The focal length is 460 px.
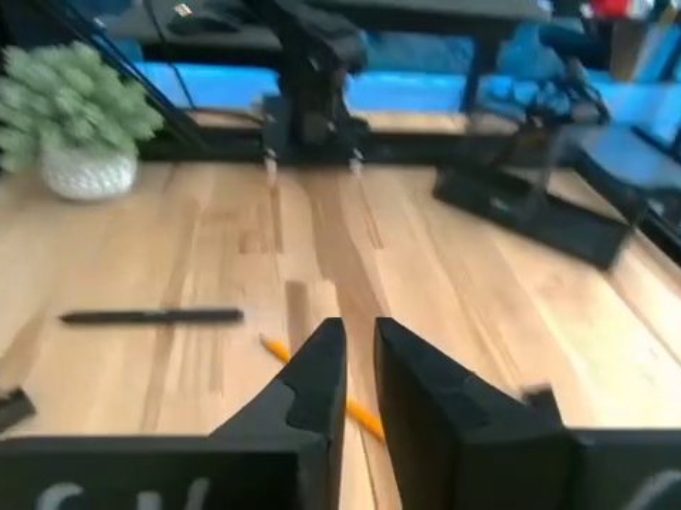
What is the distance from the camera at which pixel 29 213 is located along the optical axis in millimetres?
445

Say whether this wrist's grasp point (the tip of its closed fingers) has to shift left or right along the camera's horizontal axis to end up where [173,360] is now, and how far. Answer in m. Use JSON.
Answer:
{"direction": "left", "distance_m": 0.127}

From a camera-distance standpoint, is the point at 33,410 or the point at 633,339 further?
the point at 633,339

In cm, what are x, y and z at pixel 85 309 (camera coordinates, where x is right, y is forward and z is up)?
(-20.3, 35.6, -4.4)

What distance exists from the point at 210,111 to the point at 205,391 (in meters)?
0.494

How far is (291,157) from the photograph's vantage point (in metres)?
0.558

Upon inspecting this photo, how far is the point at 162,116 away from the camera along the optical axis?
51.6 centimetres

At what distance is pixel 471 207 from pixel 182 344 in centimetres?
34.4

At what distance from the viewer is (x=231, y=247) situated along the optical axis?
0.437 m

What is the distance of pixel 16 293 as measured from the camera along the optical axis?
14.23 inches

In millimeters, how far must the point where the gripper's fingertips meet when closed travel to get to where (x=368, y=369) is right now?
241

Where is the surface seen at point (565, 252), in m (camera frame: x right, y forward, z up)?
(0.230, 0.482, 0.002)

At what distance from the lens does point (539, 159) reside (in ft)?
1.721

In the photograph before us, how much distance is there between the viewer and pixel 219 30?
2.566 feet

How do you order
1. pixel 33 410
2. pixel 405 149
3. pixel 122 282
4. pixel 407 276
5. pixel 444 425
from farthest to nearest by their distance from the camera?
pixel 405 149 → pixel 407 276 → pixel 122 282 → pixel 33 410 → pixel 444 425

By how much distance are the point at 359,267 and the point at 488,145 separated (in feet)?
0.765

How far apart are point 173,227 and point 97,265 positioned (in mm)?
83

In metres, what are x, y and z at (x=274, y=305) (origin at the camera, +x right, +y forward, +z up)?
(-0.055, 0.383, -0.042)

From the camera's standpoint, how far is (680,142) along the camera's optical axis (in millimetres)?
2959

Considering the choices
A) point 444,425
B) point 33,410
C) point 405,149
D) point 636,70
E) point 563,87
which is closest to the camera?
point 444,425

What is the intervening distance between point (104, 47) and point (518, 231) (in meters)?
0.481

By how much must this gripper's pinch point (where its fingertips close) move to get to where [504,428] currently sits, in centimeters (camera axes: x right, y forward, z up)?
(1.5, -5.1, -0.3)

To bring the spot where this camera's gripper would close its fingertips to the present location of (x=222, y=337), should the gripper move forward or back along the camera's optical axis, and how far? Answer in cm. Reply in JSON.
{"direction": "forward", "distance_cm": 24.0}

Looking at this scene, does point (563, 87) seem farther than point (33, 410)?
Yes

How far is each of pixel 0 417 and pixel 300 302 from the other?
8.61 inches

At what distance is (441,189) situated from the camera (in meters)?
0.541
